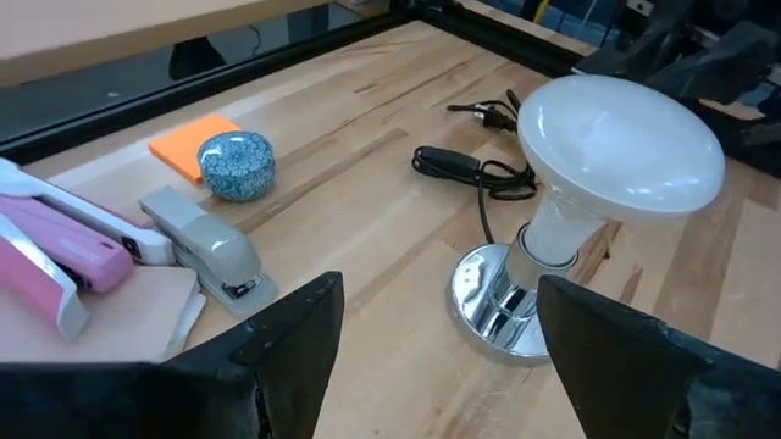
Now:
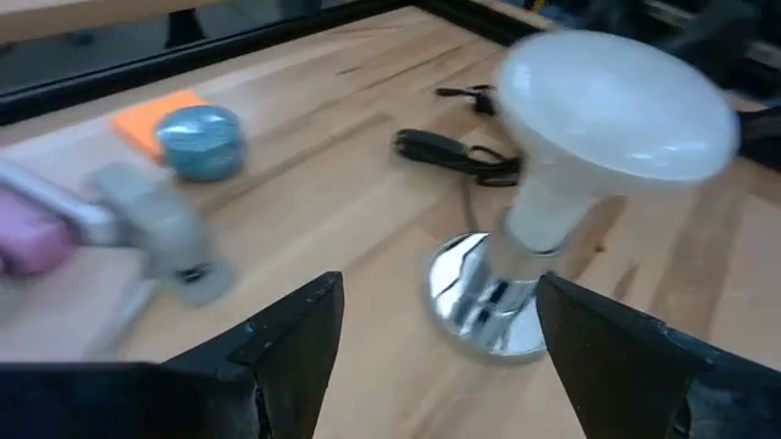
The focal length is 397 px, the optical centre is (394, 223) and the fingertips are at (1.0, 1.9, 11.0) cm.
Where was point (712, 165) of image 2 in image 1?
[705, 195]
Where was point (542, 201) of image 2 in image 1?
[555, 220]
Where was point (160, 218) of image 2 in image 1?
[212, 242]
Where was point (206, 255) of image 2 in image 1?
[254, 273]
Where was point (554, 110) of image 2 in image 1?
[566, 150]
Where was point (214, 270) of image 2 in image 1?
[258, 285]
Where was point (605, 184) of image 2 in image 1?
[612, 212]
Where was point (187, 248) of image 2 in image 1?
[236, 267]
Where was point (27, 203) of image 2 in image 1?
[87, 228]
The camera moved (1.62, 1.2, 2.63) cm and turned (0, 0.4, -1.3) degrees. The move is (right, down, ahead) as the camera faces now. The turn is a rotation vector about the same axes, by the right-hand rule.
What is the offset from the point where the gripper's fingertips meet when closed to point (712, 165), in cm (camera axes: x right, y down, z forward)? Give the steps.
Same point in image 1: (705, 195)
Lens distortion: small
With the camera's turn undone = (705, 195) rotated by (0, -0.4, 1.3) degrees = (701, 202)
Parallax in y = 202 - 165 = 37 px
Pixels from centre = 202 - 223 = -21 px
Depth = (focal length * move down - pixels from centre * move ahead) / parallax = (397 * 1.2 - (-21) * 2.63) / 37 = (476.4 - (-55.23)) / 37 = 531.63 / 37 = 14.4 cm
Right of the camera ≈ 11.7 cm
Down from the camera ≈ -2.2 cm
From the fingertips = (right, down, depth) - fingertips = (11.7, -2.2, 14.4) - (1.0, 1.9, 11.0) = (10.7, -4.1, 3.4) cm
Between the fingers? no
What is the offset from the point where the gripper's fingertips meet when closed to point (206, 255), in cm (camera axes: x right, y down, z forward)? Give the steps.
Same point in image 1: (254, 273)
Lens distortion: small
With the camera's turn undone = (254, 273) rotated by (0, -0.4, 1.3) degrees = (250, 270)
Parallax in x = 250 - 206 = 44 px
Pixels from centre = 250 - 394 = -144 px
Depth = (focal length * move right - pixels from centre * move ahead) / parallax = (397 * 1.62 - (-144) * 2.63) / 44 = (643.14 - (-378.72)) / 44 = 1021.86 / 44 = 23.2 cm
Right of the camera = (x - centre x) * depth / focal length = (206 - 394) * 23.2 / 397 = -11.0 cm
Down from the camera = (y - centre y) * depth / focal length = (255 - 223) * 23.2 / 397 = 1.9 cm
From the fingertips = (right, down, depth) - fingertips = (-11.0, 1.9, 23.2) - (1.0, 1.9, 11.0) = (-12.0, 0.0, 12.2) cm
Between the fingers? no
